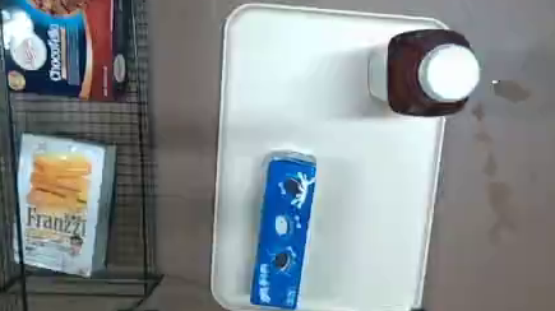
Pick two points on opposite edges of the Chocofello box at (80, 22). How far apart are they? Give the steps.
Actual size ≈ 12.4 cm
Endpoints: (3, 22), (124, 22)
Size in pixels = 124 - 3 = 121 px
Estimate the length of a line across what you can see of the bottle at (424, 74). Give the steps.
Actual size ≈ 6.5 cm
Endpoints: (424, 29), (424, 115)
Size in pixels = 115 - 29 = 86 px
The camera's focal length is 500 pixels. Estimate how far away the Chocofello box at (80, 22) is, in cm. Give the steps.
Distance from the camera = focal length × actual size / size in pixels = 500 × 12.4 / 121 = 51.2 cm
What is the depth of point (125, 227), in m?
0.62
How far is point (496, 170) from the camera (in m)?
0.60
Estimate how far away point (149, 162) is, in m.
0.60
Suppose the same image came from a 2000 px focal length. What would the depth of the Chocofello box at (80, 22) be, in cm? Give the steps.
Distance from the camera = focal length × actual size / size in pixels = 2000 × 12.4 / 121 = 205.0 cm
